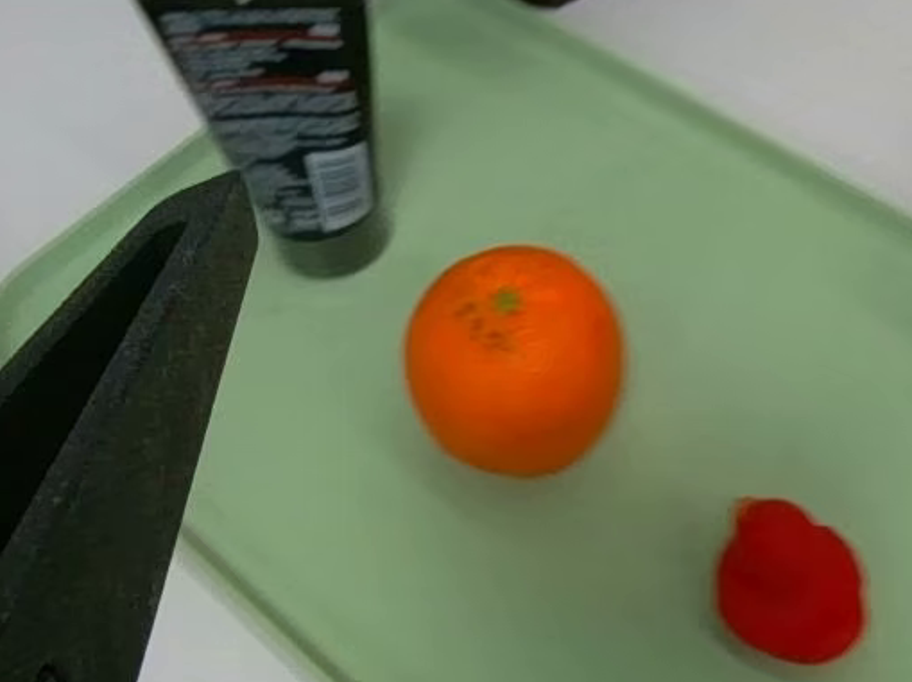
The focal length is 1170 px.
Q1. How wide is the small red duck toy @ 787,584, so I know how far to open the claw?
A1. About 4.5cm across.

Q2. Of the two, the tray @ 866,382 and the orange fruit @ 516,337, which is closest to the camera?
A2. That's the orange fruit.

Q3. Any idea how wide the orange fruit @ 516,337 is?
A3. About 6.9cm.

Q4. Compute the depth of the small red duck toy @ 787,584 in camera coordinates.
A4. 35.2cm or so.

